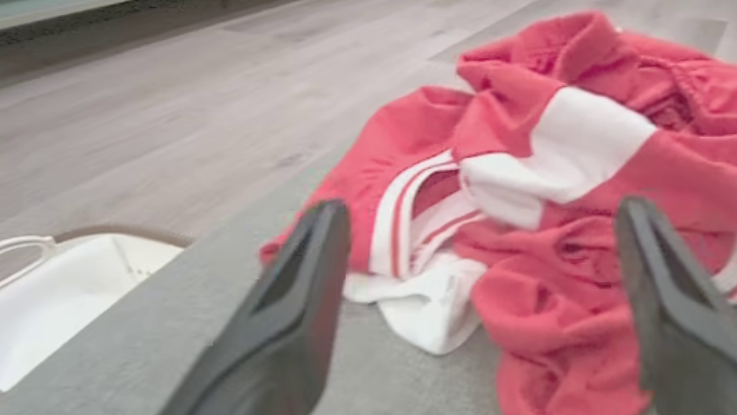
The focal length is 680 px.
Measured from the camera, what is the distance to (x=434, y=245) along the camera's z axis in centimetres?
28.9

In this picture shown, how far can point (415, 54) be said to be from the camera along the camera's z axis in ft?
6.284

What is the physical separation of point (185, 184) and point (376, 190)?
1.010 m

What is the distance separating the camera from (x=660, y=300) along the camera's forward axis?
7.8 centimetres

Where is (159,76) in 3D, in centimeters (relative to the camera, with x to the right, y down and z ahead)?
(-52.1, -33.6, 179.5)

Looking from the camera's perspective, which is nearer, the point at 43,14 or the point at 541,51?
the point at 541,51

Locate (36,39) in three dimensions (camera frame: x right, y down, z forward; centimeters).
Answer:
(-97.4, -50.4, 213.4)

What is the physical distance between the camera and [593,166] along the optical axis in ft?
0.791

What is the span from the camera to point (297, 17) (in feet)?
7.636

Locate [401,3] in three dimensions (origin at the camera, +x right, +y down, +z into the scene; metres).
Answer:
(0.126, -0.770, 2.510)

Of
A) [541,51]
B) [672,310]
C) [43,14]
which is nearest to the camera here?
[672,310]

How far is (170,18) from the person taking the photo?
2.340m

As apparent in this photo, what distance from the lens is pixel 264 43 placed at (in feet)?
6.738

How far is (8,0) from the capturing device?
1.800 metres

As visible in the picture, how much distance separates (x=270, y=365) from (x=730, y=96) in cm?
30.4

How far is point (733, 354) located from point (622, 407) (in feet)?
0.529

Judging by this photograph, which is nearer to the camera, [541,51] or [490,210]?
[490,210]

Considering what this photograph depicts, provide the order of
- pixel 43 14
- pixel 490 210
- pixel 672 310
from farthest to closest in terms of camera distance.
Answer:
1. pixel 43 14
2. pixel 490 210
3. pixel 672 310

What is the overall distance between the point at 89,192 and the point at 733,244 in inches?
46.51

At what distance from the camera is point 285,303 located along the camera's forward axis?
3.39 inches

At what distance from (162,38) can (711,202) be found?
2097 millimetres

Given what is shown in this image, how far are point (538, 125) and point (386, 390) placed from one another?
4.47 inches
